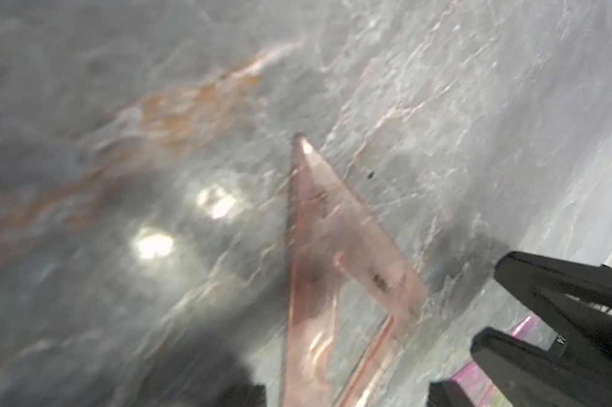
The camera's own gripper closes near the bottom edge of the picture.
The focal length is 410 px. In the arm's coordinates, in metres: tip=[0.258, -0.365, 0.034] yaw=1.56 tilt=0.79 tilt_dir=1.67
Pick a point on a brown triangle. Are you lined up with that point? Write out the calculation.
Brown triangle: pixel (335, 266)
Where the gripper would land if lowered straight down: (297, 366)
Error right in the picture ≈ 0.013 m
Error up in the picture ≈ 0.022 m
Picture right, in the arm's axes = (cos(yaw), sin(yaw)) = (cos(1.56), sin(1.56)) = (0.011, 1.000)
Picture up, in the arm's axes = (-sin(yaw), cos(yaw)) = (-1.000, 0.011)
Move = error right × picture right + error up × picture up = 0.013 × (0.011, 1.000) + 0.022 × (-1.000, 0.011) = (-0.022, 0.013) m
Target = tip + move = (0.258, -0.365) + (-0.022, 0.013) = (0.236, -0.352) m
Distance to move = √((-0.022)² + 0.013²) = 0.026 m
Lined up (within 0.02 m)? 0.026 ≥ 0.02, so no
